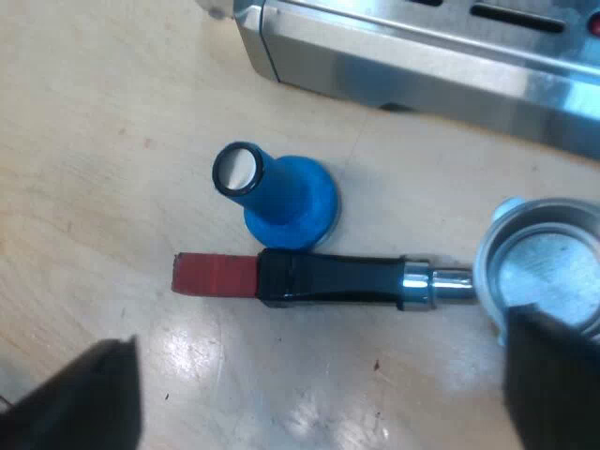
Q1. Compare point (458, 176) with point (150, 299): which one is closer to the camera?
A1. Point (458, 176).

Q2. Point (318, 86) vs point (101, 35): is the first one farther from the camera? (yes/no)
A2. No.

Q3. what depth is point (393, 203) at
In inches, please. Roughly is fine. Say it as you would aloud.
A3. Eleven inches.

